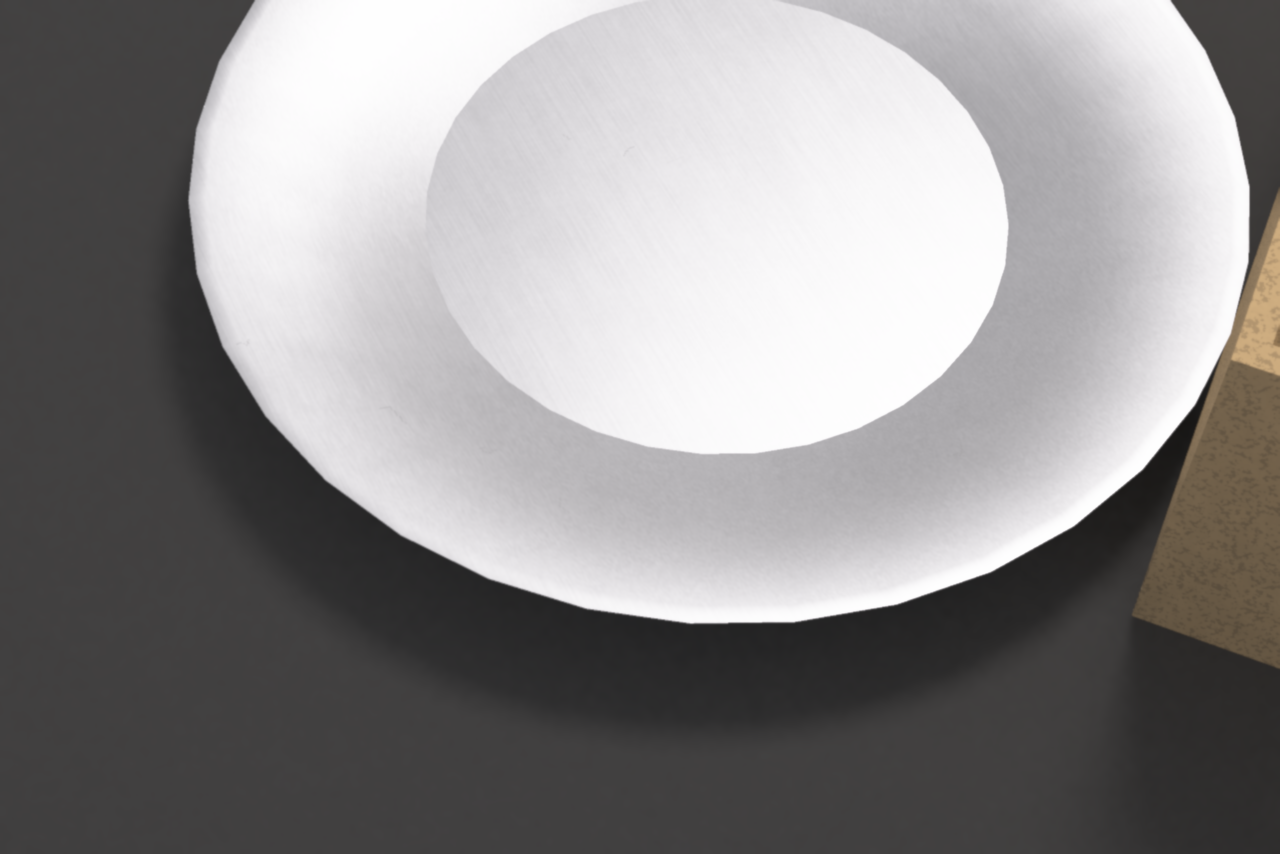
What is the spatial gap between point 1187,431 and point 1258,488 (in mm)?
63

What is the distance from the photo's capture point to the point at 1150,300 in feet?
1.325

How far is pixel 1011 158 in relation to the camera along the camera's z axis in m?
0.433

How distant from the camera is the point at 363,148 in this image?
42.8 centimetres

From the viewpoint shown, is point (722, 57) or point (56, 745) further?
point (722, 57)

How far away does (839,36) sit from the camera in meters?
0.451

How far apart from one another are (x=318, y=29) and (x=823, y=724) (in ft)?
0.541

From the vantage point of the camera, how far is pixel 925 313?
16.33 inches

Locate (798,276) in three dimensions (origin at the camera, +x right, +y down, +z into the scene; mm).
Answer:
(29, -27, 419)

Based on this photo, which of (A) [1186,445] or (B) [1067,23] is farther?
(B) [1067,23]

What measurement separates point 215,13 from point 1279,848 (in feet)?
0.839

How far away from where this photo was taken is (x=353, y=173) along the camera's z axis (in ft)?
1.392

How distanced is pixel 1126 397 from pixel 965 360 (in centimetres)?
3.1

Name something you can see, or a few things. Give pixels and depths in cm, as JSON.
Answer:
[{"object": "plate", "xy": [721, 279], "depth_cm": 41.9}]

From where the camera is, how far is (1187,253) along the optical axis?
0.408m

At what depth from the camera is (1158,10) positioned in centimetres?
43.6

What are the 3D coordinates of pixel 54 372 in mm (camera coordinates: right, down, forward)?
(-104, -10, 411)

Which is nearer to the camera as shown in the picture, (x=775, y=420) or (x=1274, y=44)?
(x=775, y=420)
